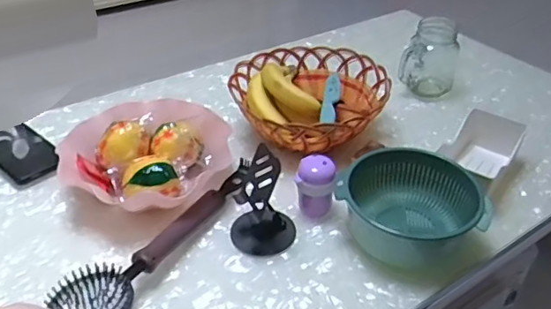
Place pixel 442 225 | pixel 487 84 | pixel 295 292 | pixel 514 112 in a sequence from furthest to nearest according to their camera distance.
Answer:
pixel 487 84 → pixel 514 112 → pixel 442 225 → pixel 295 292

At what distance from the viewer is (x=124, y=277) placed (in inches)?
22.15

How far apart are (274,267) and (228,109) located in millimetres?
356

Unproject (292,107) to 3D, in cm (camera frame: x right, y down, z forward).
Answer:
(2.6, -7.1, 77.4)

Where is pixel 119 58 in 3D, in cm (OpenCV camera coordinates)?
(-71.0, -43.8, 239.8)

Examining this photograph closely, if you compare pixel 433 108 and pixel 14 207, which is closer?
pixel 14 207

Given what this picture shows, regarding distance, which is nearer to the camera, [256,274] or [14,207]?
[256,274]

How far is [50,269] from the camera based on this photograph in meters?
0.624

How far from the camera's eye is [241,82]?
83.0 centimetres

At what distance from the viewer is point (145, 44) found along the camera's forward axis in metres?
2.472

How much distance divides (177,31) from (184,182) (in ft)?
6.642

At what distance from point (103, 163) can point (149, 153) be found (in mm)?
62

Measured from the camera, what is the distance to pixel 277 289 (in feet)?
1.964

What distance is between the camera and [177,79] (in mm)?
999

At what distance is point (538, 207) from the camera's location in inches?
26.96

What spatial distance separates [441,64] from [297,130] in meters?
0.368

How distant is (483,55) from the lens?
1065mm

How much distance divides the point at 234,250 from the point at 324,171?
14.8 centimetres

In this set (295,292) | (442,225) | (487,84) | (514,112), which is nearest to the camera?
(295,292)

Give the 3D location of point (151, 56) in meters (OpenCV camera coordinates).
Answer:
(-0.595, -0.469, 2.517)

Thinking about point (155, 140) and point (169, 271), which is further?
point (155, 140)

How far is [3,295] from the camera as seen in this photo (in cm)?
59.6

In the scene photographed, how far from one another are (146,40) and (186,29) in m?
0.249
